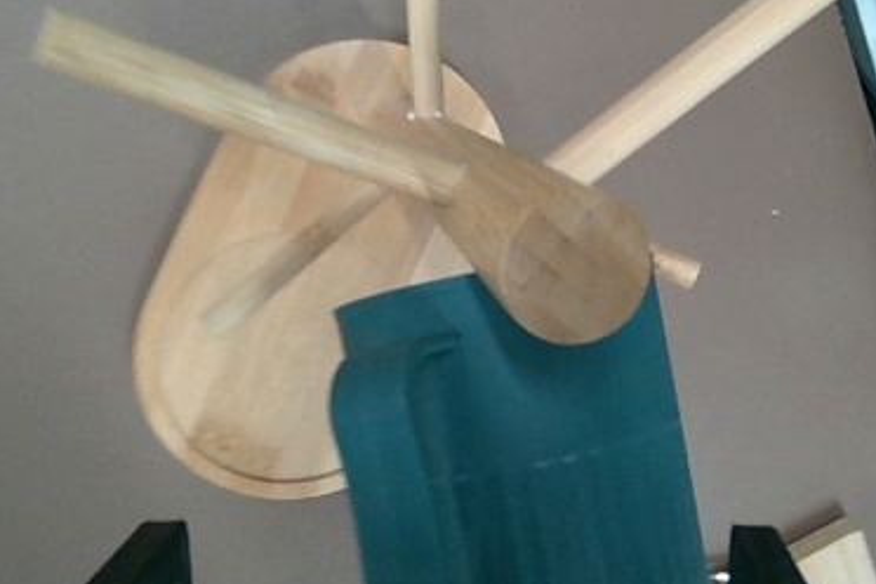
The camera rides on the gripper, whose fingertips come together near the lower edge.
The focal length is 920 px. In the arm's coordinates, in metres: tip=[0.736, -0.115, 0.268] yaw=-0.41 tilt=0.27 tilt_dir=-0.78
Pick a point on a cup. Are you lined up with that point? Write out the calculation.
Cup: at (521, 519)
Spot straight below the gripper: (442, 531)
Gap right in the image ≈ 0.017 m
Gap up in the image ≈ 0.001 m
Image right, in the arm's axes = (cos(yaw), sin(yaw)) = (cos(-0.41), sin(-0.41)) = (0.917, -0.399)
Image up, in the arm's axes = (-sin(yaw), cos(yaw)) = (0.399, 0.917)
Move = gap right · image right + gap up · image up = 0.017 · (0.917, -0.399) + 0.001 · (0.399, 0.917) = (0.016, -0.006) m
Target = tip + move = (0.736, -0.115) + (0.016, -0.006) = (0.752, -0.121) m
Length of the move = √(0.016² + (-0.006)²) = 0.017 m
Lined up (within 0.02 m)? 0.017 < 0.02, so yes
